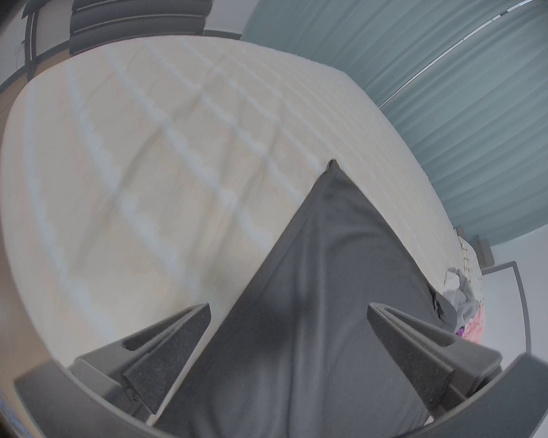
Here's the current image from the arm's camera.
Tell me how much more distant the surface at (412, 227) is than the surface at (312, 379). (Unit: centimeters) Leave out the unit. 24.4
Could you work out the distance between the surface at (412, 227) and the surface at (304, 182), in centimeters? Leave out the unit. 36.3
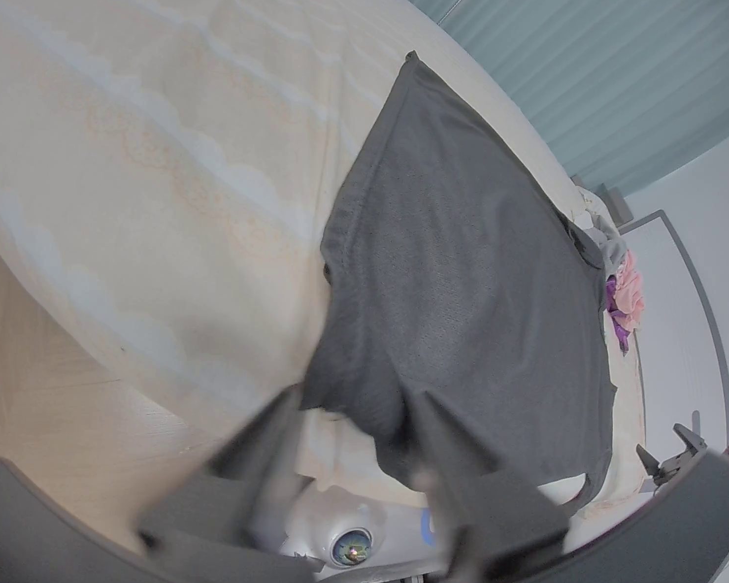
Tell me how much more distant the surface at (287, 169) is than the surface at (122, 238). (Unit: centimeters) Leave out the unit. 4.5
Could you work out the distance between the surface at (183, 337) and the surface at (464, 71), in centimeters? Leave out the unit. 72.6
